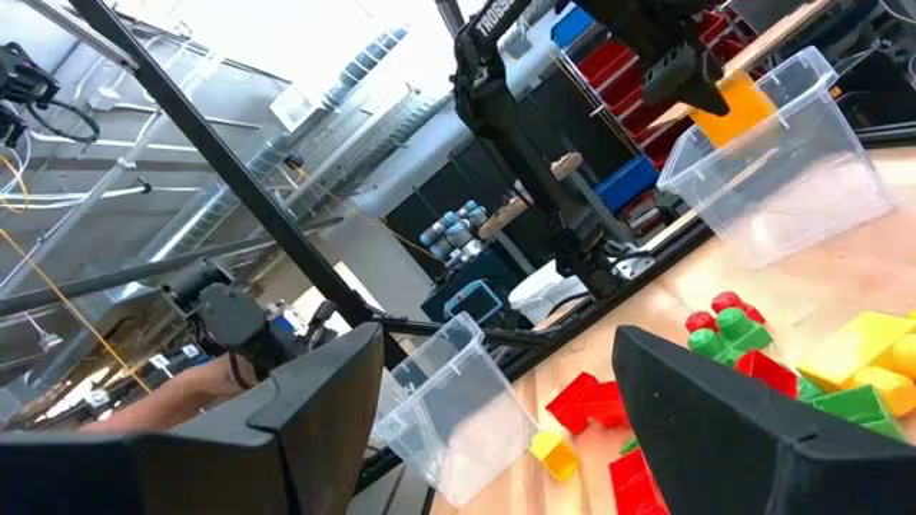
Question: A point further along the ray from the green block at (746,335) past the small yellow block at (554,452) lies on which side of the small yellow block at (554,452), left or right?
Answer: left

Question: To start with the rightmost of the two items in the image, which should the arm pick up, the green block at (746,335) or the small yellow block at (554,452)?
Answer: the green block

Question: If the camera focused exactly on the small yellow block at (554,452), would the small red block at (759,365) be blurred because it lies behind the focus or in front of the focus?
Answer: in front of the focus

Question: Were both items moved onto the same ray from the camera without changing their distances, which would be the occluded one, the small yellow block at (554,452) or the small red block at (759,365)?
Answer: the small yellow block

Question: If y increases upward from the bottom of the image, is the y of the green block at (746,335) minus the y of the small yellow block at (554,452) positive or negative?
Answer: positive

